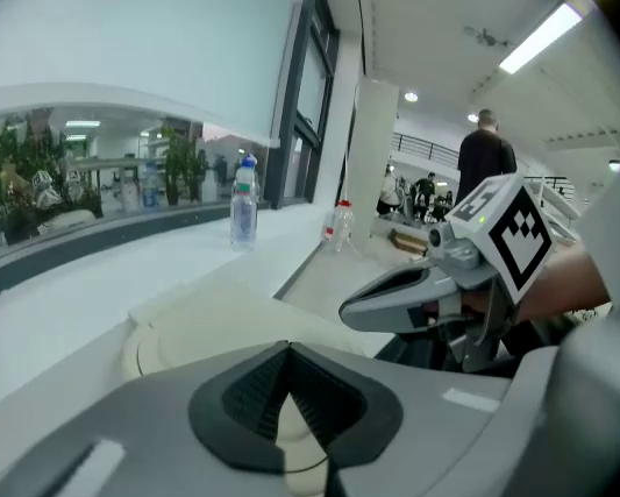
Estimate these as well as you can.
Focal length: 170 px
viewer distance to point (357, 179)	1.81 metres
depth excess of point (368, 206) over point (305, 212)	0.58 metres
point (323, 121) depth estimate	1.69 metres
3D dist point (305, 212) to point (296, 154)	0.71 metres
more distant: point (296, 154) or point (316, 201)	point (316, 201)
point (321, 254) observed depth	1.67 metres
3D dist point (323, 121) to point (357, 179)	0.73 metres
